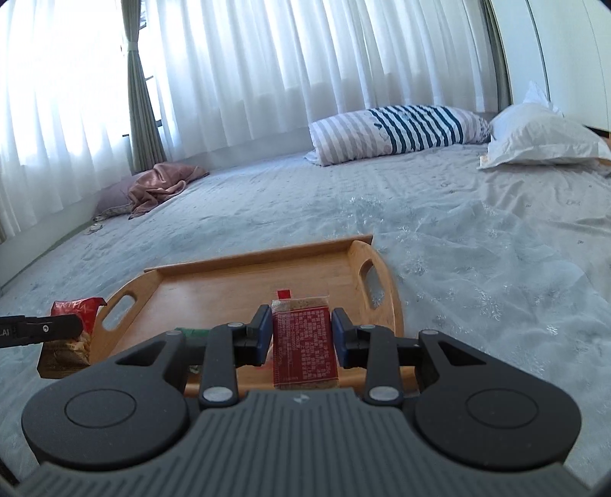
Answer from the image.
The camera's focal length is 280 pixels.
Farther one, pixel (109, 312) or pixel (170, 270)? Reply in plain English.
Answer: Pixel (170, 270) is more distant.
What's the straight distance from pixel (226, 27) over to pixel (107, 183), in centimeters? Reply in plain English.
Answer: Just about 117.9 cm.
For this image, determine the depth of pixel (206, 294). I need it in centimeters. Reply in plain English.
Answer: 37.1 cm or so.
